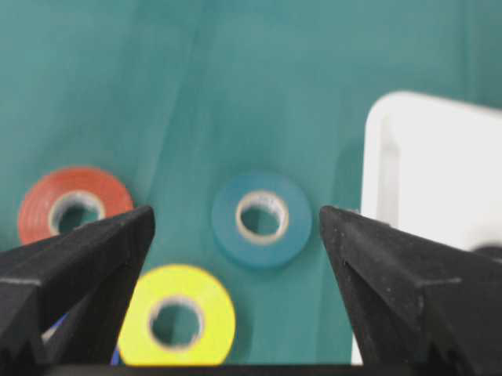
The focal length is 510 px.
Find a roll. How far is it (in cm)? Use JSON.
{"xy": [269, 192], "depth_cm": 35.7}
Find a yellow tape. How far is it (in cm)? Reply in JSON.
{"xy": [173, 282], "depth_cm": 32.5}
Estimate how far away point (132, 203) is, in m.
0.358
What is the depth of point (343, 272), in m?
0.134
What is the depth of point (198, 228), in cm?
35.8
